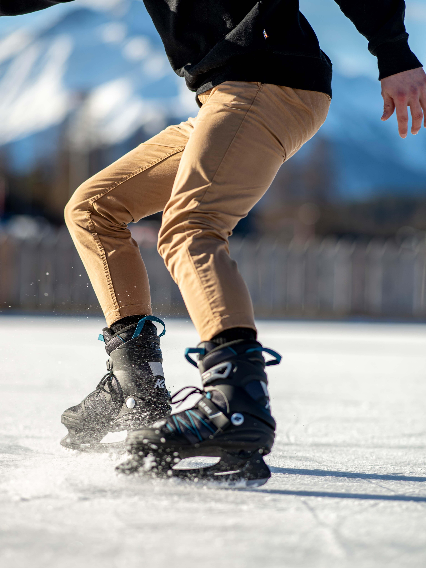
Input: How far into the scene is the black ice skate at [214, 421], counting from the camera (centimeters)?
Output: Roughly 170.9 centimeters.
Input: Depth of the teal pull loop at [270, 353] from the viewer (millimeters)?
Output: Roughly 1778 millimeters.
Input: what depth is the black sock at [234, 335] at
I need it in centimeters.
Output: Roughly 174.2 centimeters.
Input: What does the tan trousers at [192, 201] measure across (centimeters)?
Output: Roughly 43.5 centimeters.
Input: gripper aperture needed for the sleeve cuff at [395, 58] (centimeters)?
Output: Roughly 8.1 centimeters.
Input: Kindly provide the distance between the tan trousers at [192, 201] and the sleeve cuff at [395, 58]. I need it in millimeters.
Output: Roughly 531 millimeters.
